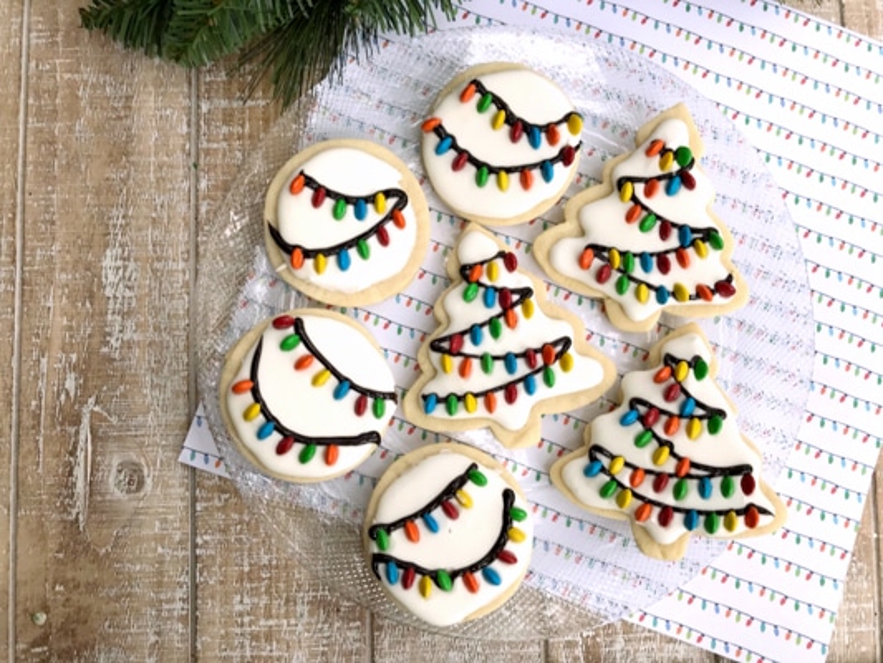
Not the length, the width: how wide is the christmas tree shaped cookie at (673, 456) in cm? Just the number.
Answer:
8.1
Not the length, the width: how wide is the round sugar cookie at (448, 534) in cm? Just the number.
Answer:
7.3
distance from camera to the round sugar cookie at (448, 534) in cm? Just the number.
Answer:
64.8
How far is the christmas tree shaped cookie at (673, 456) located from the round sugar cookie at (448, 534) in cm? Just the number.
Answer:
10.7
